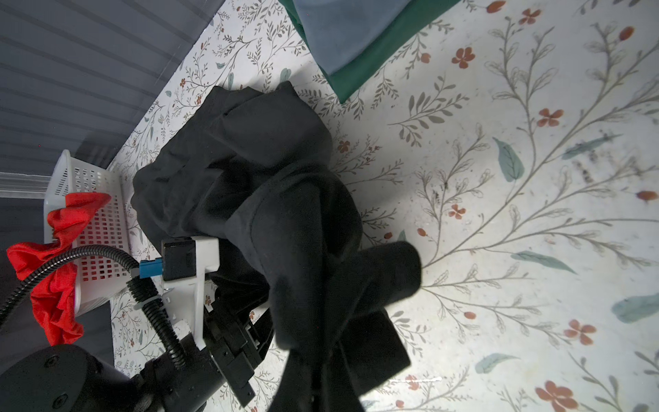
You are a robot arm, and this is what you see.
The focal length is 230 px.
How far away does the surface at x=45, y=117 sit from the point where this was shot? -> 50.4 cm.
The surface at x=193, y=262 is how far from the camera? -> 20.0 cm.
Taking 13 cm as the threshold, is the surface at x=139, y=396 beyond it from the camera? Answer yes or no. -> Yes.
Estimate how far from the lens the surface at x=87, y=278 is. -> 46.7 cm.
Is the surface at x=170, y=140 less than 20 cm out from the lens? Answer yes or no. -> No.
